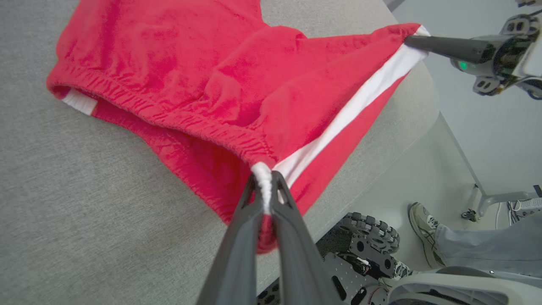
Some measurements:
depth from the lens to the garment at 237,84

~19.4 centimetres

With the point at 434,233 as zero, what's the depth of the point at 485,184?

~33.8 centimetres

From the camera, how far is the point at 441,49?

~20.9 centimetres

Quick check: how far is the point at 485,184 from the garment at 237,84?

~168.7 centimetres

